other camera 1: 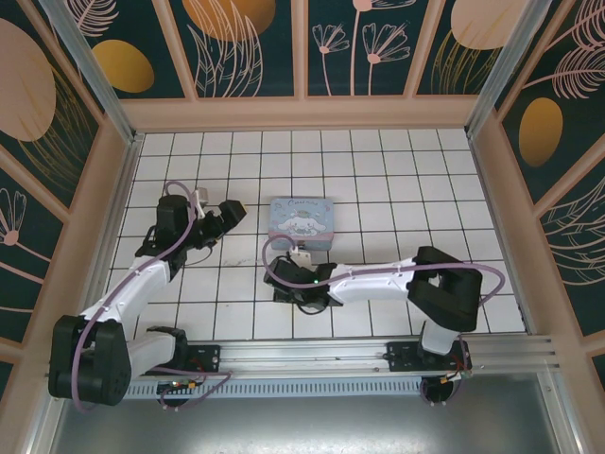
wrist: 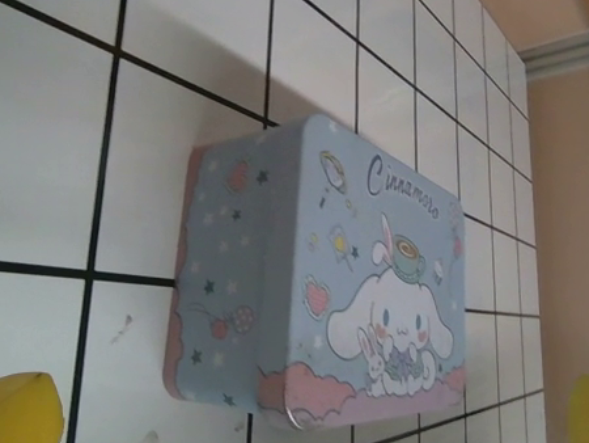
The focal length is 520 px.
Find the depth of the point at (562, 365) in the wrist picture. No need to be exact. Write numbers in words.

seventy-five centimetres

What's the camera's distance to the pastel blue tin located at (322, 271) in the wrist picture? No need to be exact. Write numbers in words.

twenty-one centimetres

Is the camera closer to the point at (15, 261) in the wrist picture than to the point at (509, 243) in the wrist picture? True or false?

true

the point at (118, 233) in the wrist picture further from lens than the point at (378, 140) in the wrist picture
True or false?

false

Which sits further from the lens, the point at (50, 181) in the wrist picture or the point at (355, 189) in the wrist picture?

the point at (355, 189) in the wrist picture

